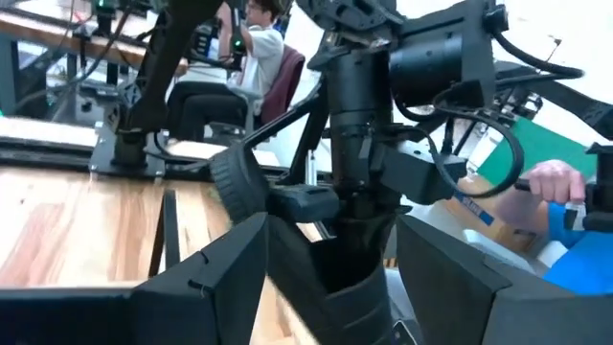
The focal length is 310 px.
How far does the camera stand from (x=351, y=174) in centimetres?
26.0

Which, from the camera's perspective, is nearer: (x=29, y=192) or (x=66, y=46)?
(x=29, y=192)

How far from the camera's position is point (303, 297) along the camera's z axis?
0.775 ft

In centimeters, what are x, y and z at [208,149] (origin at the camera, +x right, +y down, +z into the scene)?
(-25.0, -6.3, 77.5)

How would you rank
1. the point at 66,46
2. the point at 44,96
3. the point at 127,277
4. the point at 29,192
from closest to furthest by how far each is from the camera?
the point at 127,277, the point at 29,192, the point at 66,46, the point at 44,96

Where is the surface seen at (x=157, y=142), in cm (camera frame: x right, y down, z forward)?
(-29.8, -6.5, 61.0)

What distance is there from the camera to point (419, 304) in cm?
8.7

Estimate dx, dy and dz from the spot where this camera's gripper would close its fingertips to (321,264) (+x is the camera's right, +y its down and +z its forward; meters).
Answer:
(0.000, 0.051, 0.134)

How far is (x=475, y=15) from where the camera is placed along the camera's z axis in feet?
0.74

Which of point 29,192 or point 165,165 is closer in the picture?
point 29,192

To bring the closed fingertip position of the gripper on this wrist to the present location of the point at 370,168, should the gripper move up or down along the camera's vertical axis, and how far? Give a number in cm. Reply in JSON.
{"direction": "up", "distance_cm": 2.5}

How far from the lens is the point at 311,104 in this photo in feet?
2.23

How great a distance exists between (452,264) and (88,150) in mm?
715

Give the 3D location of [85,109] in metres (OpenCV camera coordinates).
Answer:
(-1.608, -0.472, 2.217)

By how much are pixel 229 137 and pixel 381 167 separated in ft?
6.71

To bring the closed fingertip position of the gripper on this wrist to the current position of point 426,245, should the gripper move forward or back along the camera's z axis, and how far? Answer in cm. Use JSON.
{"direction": "back", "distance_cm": 2.8}

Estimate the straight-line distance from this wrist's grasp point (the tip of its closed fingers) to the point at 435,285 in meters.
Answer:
0.04

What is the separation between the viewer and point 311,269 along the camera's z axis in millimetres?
236

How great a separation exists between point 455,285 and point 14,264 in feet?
1.70

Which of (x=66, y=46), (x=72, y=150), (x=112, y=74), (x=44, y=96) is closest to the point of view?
(x=72, y=150)

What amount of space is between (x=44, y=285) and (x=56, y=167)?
26.8cm

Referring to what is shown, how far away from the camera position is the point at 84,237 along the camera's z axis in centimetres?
45.5

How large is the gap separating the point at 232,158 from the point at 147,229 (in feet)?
1.21

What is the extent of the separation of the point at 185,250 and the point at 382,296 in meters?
0.36

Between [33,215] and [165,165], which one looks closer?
[33,215]

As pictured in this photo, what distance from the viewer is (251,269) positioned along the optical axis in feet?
0.28

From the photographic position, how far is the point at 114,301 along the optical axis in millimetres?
34
